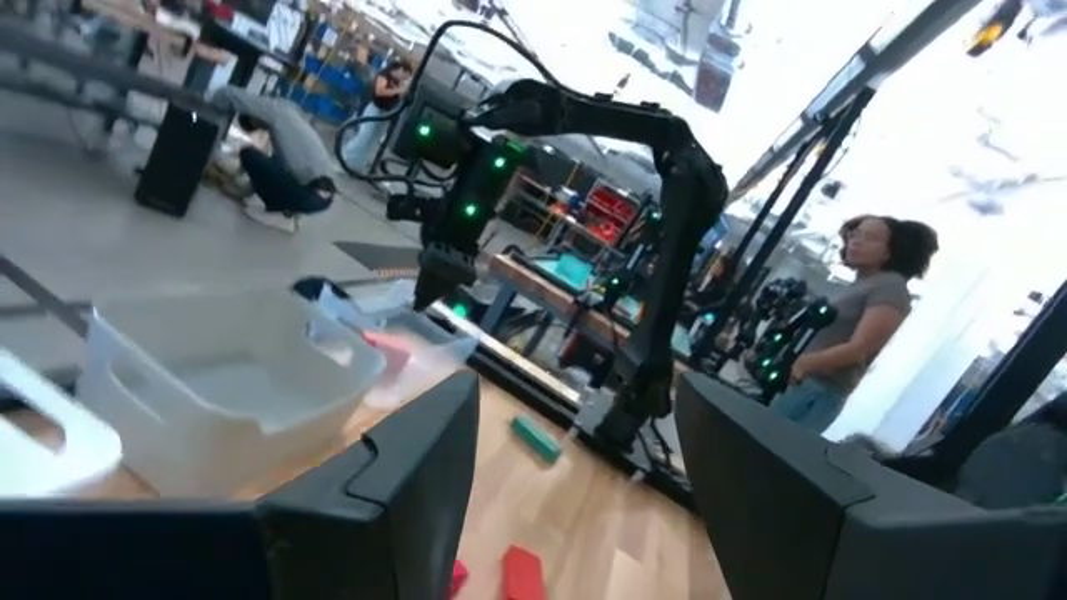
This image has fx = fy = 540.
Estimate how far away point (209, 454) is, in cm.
33.3
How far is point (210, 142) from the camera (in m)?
3.14
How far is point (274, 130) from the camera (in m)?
3.31
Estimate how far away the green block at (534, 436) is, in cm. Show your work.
Actual span: about 7.5 cm
Edges: (514, 418), (558, 457)
Span in the image = sqrt((558 - 514)^2 + (457 - 418)^2) = 59 px
Depth = focal length * actual span / span in the image = 540 * 7.5 / 59 = 68.6 cm
